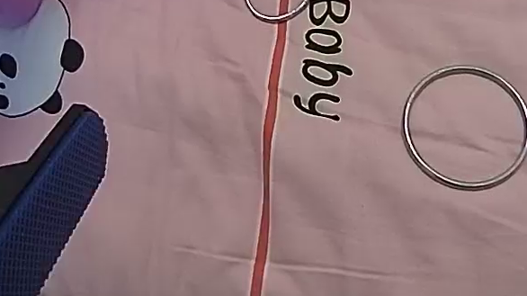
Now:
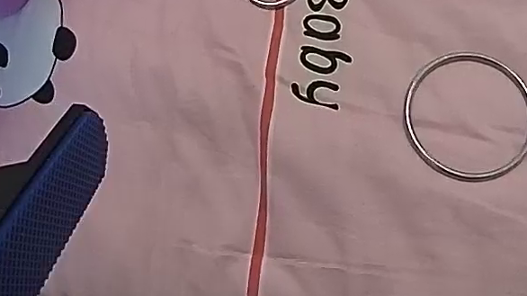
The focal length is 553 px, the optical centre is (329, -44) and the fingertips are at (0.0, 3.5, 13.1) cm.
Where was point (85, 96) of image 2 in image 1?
[86, 98]
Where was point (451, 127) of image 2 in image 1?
[448, 138]
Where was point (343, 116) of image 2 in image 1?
[344, 126]
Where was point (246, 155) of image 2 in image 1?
[247, 160]
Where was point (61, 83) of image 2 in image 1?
[68, 93]
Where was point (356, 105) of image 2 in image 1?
[356, 116]
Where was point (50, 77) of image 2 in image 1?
[58, 88]
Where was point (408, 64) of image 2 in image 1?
[407, 76]
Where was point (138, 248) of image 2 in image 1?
[138, 251]
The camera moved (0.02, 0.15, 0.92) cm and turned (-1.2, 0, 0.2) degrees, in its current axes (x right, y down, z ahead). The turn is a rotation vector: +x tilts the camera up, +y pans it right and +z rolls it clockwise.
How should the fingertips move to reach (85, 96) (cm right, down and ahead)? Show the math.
Same point in image 1: (86, 98)
Lens distortion: too large to triangulate
Estimated depth ≈ 28.5 cm
Right of the camera ≈ -13.8 cm
Down from the camera ≈ 8.0 cm
From the fingertips = (right, down, depth) - fingertips = (-13.8, 8.0, 28.5) - (0.0, 3.5, 13.1) = (-13.8, 4.5, 15.4) cm
Between the fingers? no
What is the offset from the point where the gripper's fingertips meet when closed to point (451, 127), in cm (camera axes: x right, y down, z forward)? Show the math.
Same point in image 1: (448, 138)
Lens distortion: too large to triangulate
Estimated depth ≈ 27.7 cm
Right of the camera ≈ 6.4 cm
Down from the camera ≈ 9.0 cm
From the fingertips = (right, down, depth) - fingertips = (6.4, 9.0, 27.7) - (0.0, 3.5, 13.1) = (6.4, 5.5, 14.6) cm
Between the fingers? no
